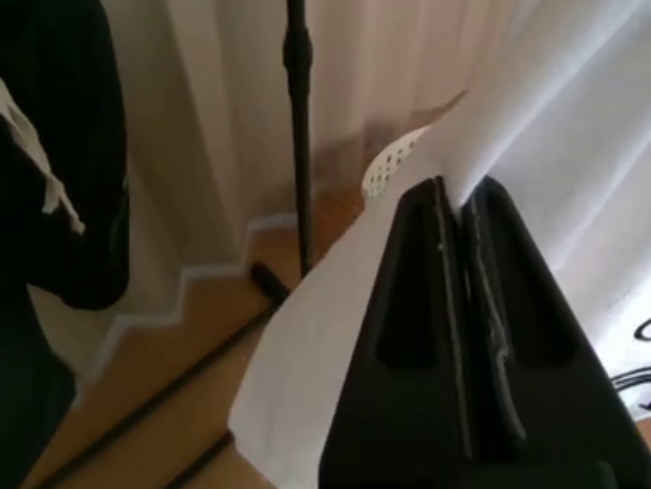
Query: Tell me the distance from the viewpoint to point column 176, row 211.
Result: 44.3in.
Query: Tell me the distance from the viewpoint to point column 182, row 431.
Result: 46.4in.
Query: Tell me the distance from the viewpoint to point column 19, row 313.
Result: 20.9in.
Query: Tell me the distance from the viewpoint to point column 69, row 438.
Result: 45.9in.
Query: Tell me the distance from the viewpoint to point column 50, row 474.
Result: 44.6in.
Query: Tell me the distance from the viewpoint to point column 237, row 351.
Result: 50.1in.
